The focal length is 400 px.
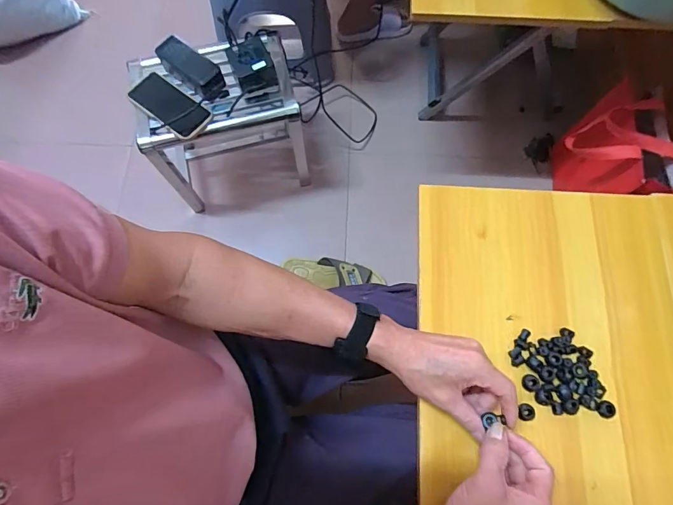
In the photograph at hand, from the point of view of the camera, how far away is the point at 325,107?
1.094 meters

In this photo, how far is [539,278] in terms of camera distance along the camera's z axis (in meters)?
0.482

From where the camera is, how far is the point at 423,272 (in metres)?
0.498

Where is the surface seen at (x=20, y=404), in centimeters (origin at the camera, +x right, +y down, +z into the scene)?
(-16.7, 8.1, 21.3)

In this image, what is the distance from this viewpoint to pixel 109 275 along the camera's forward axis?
0.303m

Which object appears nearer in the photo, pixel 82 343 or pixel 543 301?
pixel 82 343

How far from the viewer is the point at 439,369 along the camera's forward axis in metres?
0.393

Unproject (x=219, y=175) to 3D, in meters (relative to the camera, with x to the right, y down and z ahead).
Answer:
(-0.310, -0.204, 1.068)

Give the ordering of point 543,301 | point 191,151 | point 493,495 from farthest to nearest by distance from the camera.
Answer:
point 191,151, point 543,301, point 493,495

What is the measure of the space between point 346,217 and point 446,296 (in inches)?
21.36

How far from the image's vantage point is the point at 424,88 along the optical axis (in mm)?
1101

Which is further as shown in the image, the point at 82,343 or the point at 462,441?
the point at 462,441

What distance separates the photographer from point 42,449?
0.728ft

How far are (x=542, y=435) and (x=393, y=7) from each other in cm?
111.5

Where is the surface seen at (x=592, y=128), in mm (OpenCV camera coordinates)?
(507, -245, 796)

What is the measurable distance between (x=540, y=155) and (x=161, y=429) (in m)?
1.086

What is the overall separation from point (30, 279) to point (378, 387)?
1.584ft

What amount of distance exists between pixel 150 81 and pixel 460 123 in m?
0.764

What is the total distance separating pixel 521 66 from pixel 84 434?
3.736 feet

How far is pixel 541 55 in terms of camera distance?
2.894ft

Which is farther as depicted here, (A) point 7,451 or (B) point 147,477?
(B) point 147,477

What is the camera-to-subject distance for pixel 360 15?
114.1 centimetres

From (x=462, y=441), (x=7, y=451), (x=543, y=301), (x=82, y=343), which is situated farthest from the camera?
(x=543, y=301)
